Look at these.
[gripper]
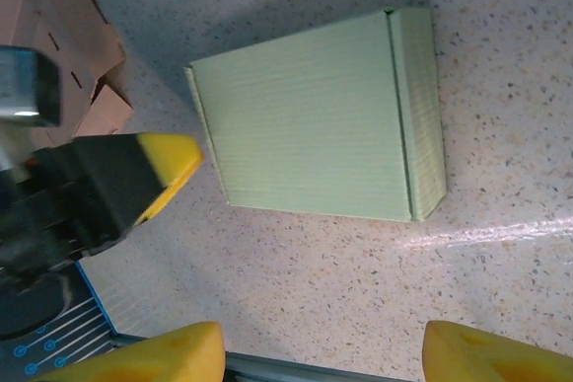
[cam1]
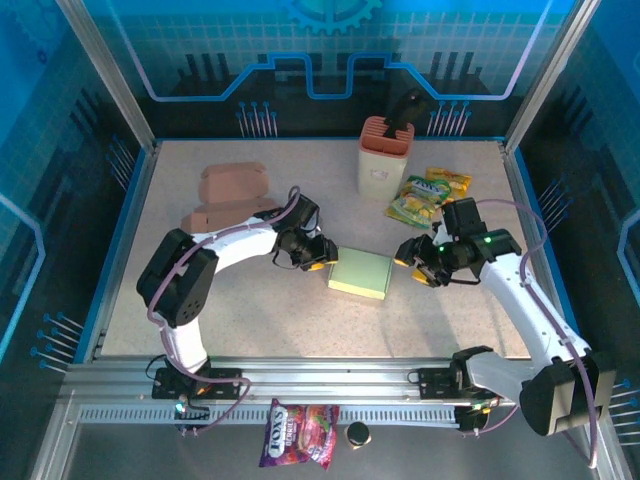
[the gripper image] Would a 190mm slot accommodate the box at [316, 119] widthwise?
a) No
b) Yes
b

